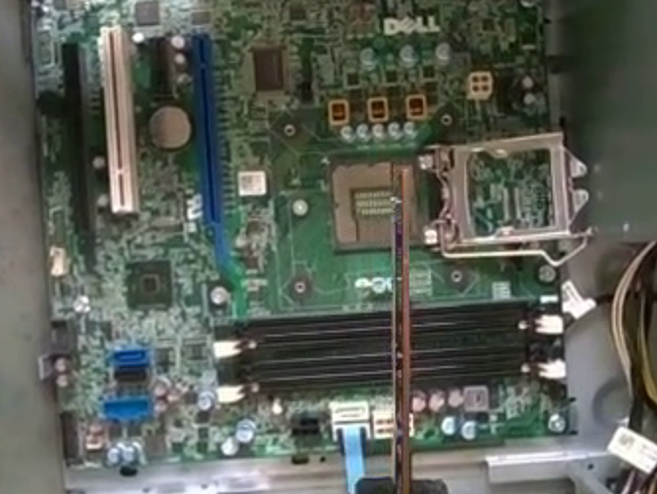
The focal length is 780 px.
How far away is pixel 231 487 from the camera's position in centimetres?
38.4

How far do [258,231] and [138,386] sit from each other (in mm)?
94

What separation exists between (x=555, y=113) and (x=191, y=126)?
0.177 meters

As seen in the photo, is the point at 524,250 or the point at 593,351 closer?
the point at 524,250

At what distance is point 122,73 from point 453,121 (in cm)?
15.6

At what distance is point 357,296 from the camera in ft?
1.220

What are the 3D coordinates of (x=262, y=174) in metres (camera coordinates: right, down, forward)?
(-0.031, -0.035, 0.373)

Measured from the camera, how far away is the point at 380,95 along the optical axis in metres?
0.372

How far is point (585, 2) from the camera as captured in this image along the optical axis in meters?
0.336

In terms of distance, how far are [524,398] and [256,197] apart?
16.0cm

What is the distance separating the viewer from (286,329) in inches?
14.50

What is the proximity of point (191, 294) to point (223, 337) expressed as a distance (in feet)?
0.106

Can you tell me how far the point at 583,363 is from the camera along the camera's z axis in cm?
37.9

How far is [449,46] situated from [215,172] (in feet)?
0.407

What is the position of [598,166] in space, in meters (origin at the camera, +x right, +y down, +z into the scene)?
(0.117, -0.035, 0.333)

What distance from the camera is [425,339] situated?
0.365 metres

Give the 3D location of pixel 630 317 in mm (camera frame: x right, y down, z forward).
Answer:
(145, 34, 368)

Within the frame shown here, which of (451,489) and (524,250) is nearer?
(524,250)

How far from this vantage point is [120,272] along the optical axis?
1.230ft

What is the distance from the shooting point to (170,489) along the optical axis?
0.383m
